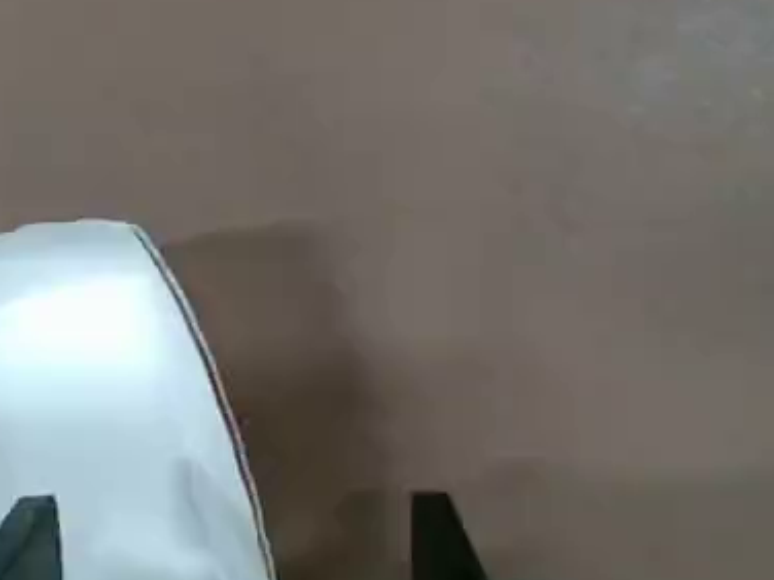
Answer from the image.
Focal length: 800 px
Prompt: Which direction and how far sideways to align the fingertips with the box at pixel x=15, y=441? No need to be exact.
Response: For the box at pixel x=15, y=441: 4 cm to the left.

